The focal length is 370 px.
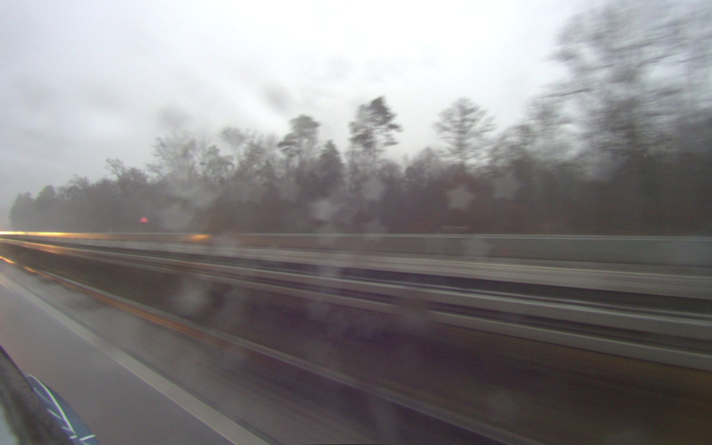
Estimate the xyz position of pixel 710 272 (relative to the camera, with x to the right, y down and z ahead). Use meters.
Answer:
(2.51, 0.35, 2.58)

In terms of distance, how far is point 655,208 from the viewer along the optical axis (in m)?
29.2

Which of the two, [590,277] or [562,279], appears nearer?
[590,277]

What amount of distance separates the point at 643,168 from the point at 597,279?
3435 centimetres

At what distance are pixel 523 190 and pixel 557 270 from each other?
54.1 m

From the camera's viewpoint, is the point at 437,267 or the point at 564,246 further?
the point at 437,267

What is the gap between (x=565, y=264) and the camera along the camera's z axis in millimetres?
3136

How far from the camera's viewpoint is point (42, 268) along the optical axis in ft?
42.1

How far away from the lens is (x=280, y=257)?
5.45 meters

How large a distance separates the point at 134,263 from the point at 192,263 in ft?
3.87

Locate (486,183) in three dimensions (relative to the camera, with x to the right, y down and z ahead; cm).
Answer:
(1106, -296, 3003)

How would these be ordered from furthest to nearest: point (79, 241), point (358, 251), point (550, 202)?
point (550, 202) → point (79, 241) → point (358, 251)

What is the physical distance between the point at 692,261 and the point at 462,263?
1634 millimetres

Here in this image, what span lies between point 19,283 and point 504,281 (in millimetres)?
12765

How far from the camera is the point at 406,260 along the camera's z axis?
414 cm

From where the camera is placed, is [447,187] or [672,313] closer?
[672,313]

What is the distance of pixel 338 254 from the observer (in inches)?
189

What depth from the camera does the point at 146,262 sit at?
8.34m

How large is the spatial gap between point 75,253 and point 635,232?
603 inches

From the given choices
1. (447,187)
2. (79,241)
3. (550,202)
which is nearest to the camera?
(79,241)

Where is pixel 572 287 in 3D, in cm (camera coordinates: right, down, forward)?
(187, 55, 312)

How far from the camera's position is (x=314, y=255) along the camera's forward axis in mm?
4914

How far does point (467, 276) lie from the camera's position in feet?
13.0
